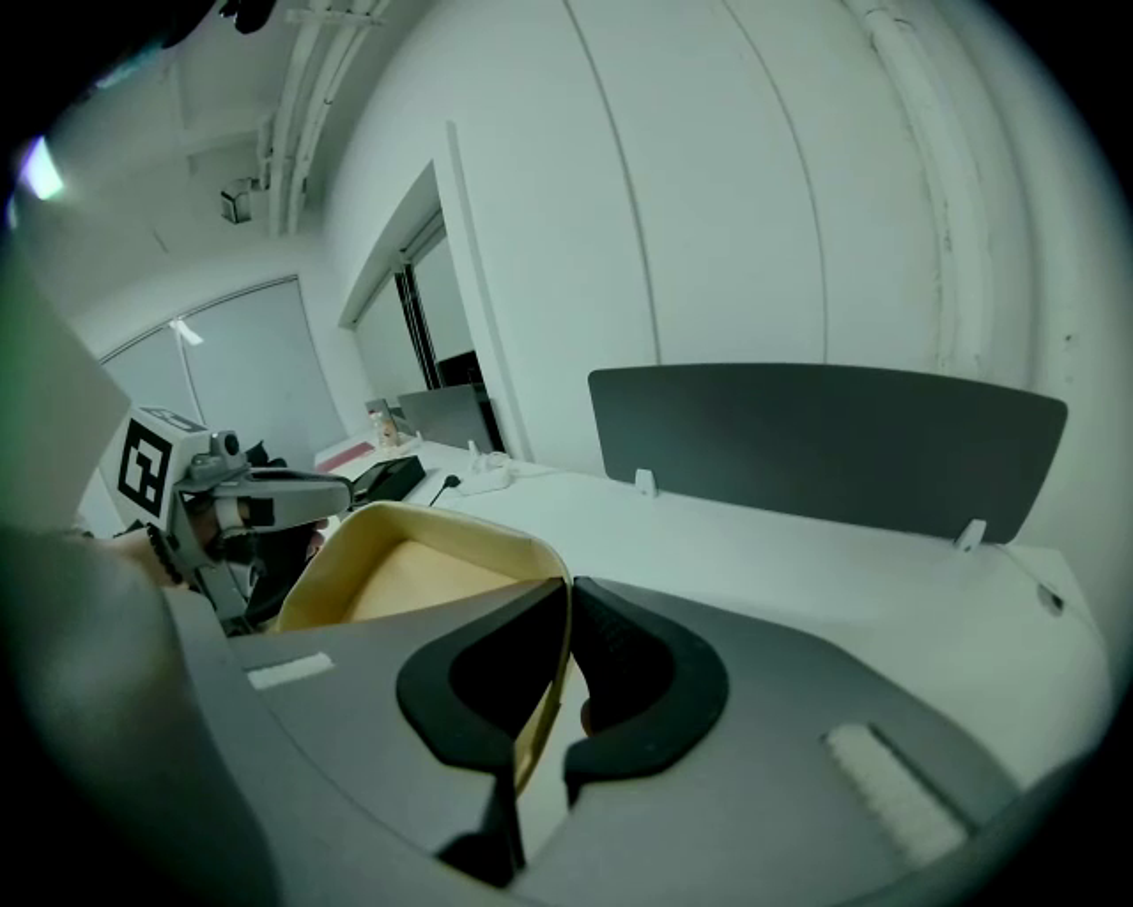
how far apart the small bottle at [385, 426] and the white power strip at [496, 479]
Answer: 818 millimeters
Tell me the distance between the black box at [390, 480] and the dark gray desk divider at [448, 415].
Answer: 331 millimeters
